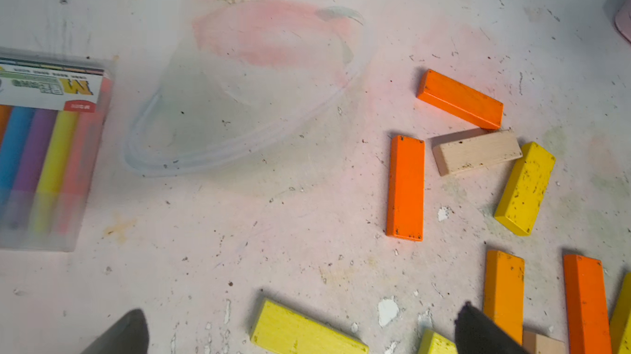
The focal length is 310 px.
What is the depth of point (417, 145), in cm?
30.0
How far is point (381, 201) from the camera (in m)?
0.294
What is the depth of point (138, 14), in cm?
30.4
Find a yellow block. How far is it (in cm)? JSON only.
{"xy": [287, 333], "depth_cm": 23.8}
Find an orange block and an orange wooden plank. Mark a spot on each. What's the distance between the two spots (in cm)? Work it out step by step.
Orange block: at (446, 93), depth ~ 32.0 cm
Orange wooden plank: at (586, 289), depth ~ 29.2 cm
Gap across the image ~ 21.0 cm
Depth gap = 32.0 - 29.2 = 2.8 cm
Distance = sqrt(gap across the image**2 + depth gap**2) = sqrt(21.0**2 + 2.8**2) = 21.2 cm
